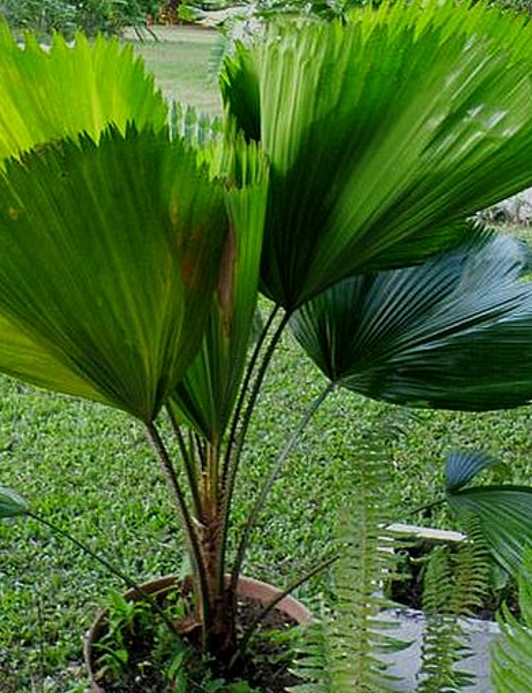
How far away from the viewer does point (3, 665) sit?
1.68 meters

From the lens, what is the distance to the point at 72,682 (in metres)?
1.64

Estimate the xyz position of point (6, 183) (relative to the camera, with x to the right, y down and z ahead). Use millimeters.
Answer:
(-203, -127, 729)

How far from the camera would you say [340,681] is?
0.86 meters

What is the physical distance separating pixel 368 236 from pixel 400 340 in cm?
26

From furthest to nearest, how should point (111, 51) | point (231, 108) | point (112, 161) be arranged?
point (231, 108) > point (111, 51) > point (112, 161)

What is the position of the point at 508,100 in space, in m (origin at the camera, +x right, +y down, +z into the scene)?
(0.22, -0.23, 0.87)

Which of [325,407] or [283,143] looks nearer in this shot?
[283,143]

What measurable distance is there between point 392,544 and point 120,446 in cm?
165

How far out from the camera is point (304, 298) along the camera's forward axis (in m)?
1.07

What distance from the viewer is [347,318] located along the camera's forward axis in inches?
48.7

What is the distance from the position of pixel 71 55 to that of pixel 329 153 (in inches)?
10.5

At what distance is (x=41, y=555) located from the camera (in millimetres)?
2006

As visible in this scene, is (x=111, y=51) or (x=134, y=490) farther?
(x=134, y=490)

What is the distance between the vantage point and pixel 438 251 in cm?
108

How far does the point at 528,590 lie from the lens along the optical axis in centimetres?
75

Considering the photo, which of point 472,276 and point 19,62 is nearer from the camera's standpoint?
point 19,62

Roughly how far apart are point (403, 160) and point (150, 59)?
31.7ft

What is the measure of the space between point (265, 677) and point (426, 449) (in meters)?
1.29

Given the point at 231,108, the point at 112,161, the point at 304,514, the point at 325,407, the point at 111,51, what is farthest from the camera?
the point at 325,407

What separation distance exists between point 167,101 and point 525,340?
53 centimetres

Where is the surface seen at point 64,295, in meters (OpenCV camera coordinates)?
(-0.17, -0.04, 0.82)

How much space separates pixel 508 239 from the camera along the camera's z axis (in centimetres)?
136
